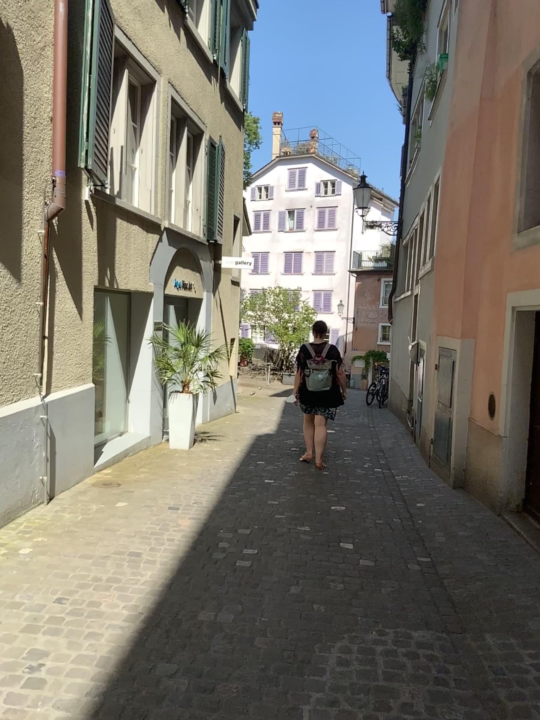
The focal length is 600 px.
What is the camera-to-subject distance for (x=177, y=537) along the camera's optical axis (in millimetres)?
4125

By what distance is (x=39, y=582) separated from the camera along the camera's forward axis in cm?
323

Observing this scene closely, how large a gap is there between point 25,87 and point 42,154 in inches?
19.4

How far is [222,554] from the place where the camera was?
3.86m

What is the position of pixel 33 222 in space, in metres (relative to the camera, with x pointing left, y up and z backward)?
(1.76, 1.00, -4.45)

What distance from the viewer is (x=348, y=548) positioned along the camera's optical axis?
412 cm

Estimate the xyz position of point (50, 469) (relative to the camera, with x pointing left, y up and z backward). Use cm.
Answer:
(176, -89, -479)

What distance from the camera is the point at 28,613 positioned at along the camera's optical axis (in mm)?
2869

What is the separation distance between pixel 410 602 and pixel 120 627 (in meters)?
1.54

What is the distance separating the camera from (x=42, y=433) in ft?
15.1

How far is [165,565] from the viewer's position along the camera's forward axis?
362cm

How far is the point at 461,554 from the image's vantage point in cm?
407

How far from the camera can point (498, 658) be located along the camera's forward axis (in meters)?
2.69

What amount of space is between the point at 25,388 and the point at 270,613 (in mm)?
2502

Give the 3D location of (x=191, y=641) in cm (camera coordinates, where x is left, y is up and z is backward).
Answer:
(36, -127, -270)
